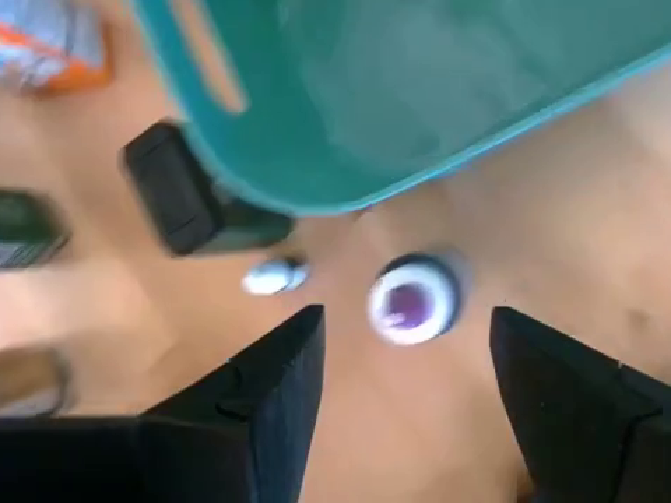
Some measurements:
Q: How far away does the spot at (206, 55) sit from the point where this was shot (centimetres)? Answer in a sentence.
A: From the lens, the spot at (206, 55) is about 28.5 cm away.
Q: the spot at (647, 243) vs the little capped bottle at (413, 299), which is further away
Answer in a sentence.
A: Of the spot at (647, 243) and the little capped bottle at (413, 299), the more distant from the viewpoint is the spot at (647, 243).
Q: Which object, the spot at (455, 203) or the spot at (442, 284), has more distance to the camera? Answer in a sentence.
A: From the camera's viewpoint, the farther of the spot at (455, 203) and the spot at (442, 284) is the spot at (455, 203).
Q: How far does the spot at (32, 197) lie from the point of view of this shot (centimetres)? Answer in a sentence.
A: The spot at (32, 197) lies at roughly 31.6 cm from the camera.
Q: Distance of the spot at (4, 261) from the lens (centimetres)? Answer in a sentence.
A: From the viewpoint of this photo, the spot at (4, 261) is 30.0 cm away.
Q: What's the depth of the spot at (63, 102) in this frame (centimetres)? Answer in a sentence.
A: Seen from the camera, the spot at (63, 102) lies at a depth of 32.2 cm.
